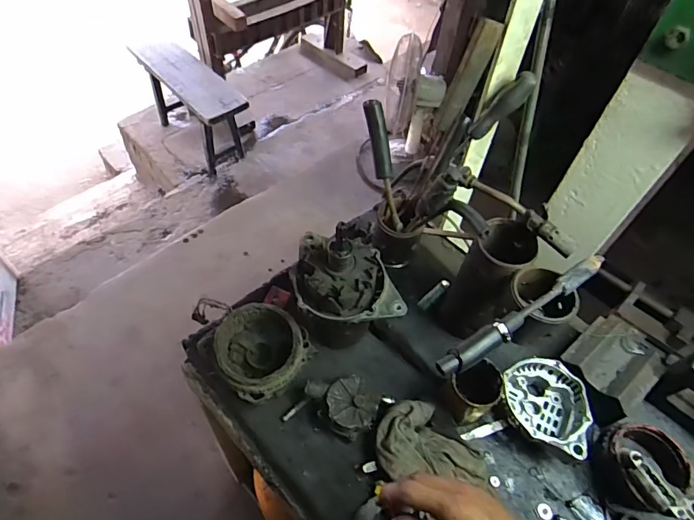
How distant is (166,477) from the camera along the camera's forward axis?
1396mm

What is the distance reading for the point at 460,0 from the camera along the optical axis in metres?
2.004

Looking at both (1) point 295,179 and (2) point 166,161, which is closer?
(1) point 295,179

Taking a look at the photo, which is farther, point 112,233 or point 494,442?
point 112,233

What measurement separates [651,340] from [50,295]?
2.353 m

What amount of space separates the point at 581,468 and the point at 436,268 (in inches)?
16.41

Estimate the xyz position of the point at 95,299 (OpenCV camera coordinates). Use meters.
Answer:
(-1.020, 0.158, 1.830)

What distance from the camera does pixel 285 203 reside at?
2124 millimetres

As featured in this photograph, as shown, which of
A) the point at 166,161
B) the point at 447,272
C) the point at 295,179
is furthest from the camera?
the point at 166,161

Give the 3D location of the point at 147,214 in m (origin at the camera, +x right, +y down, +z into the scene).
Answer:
(-1.102, -0.250, 2.492)

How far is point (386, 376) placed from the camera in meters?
0.768

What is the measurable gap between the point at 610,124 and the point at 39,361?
1.880 m

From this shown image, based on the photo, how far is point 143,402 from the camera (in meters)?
1.442

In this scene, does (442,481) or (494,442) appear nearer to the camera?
(442,481)

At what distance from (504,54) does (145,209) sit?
2.345 meters

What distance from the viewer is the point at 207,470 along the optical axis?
1411 mm

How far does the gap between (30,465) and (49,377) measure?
29.1 centimetres

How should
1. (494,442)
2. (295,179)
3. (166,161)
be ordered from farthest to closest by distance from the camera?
(166,161)
(295,179)
(494,442)

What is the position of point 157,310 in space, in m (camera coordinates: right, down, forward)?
(-0.765, 0.202, 1.823)

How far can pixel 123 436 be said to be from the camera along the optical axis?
140.4cm

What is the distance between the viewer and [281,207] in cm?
211.9

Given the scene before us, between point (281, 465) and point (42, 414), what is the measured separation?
4.146 feet

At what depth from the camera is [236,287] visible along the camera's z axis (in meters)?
1.844
